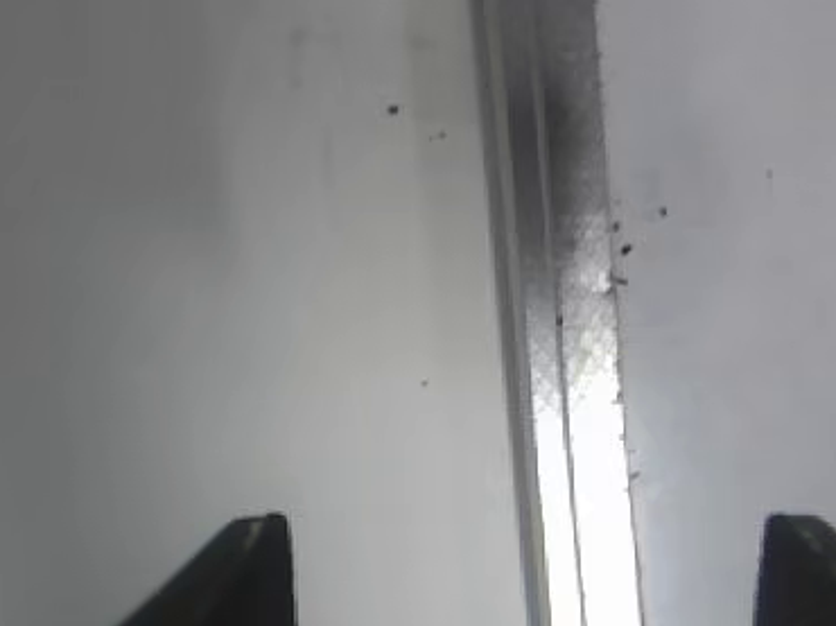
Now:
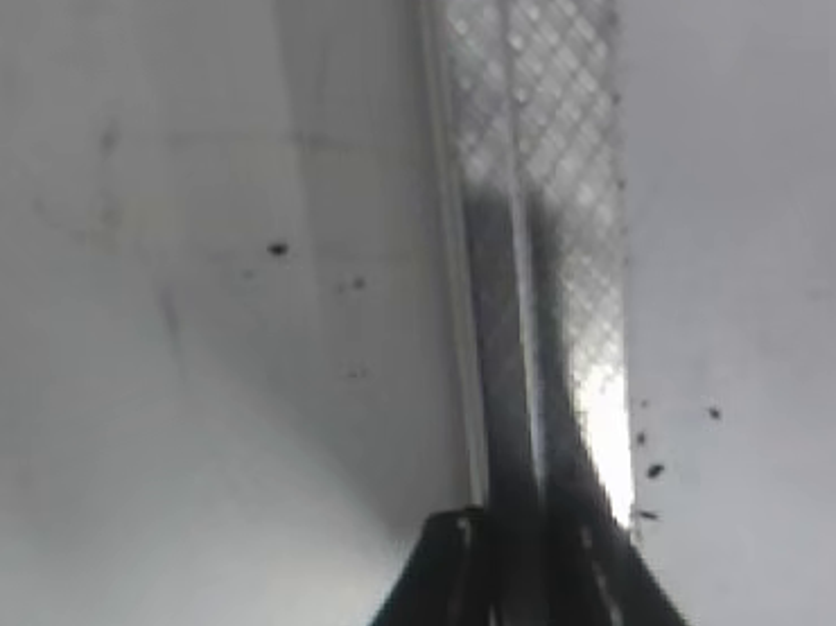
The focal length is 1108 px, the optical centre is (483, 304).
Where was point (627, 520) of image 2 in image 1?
[585, 290]
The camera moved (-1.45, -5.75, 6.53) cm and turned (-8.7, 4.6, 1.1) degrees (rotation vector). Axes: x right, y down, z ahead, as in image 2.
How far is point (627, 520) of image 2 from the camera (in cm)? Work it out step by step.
Same point in image 1: (585, 290)
Lens distortion: small
Without the rotation = (585, 290) rotated by (8.7, -4.6, -1.1) degrees = (494, 119)
Shift in y = 119 − 520 = -401 px
Pixels from centre = 119 − 304 = -185 px
Depth = (focal length × move down − pixels from centre × move ahead) ÷ shift = (1108 × (-5.75) − (-185) × 6.53) ÷ (-401) = (-6371 − (-1208.05)) ÷ (-401) = -5162.95 ÷ (-401) = 12.9 cm
